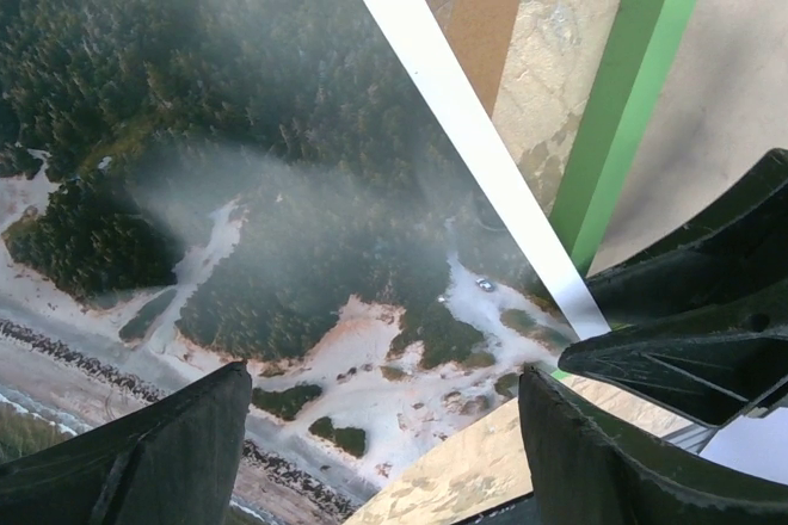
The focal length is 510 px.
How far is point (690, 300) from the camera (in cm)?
24.8
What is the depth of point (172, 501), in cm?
9.6
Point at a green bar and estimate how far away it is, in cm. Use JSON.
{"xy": [648, 26], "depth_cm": 20.1}
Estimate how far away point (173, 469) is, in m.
0.10
